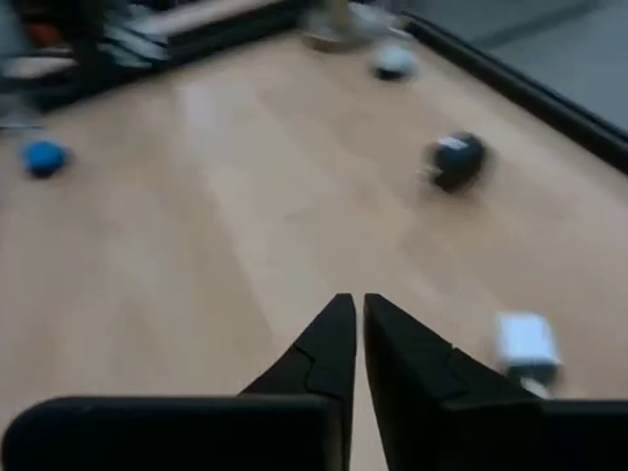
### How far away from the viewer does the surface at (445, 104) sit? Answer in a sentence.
It's 42.2 cm away.

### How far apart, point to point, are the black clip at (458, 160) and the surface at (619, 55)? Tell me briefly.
About 215.5 cm apart.

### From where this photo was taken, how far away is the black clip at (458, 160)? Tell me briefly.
Maybe 32.0 cm.

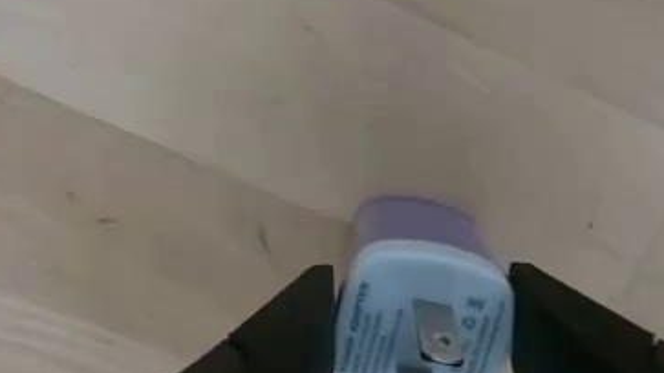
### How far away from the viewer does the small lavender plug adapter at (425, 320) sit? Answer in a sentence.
It's 9.5 cm away.

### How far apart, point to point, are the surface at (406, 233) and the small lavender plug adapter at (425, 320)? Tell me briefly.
About 1.6 cm apart.

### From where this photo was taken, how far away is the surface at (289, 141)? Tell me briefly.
Maybe 12.4 cm.

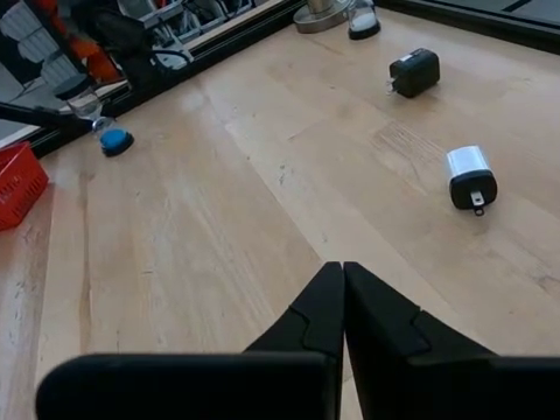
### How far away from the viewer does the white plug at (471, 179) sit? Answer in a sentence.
It's 24.3 cm away.

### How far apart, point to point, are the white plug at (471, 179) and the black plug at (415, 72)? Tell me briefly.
About 16.3 cm apart.

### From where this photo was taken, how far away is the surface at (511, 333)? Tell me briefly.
Maybe 19.5 cm.

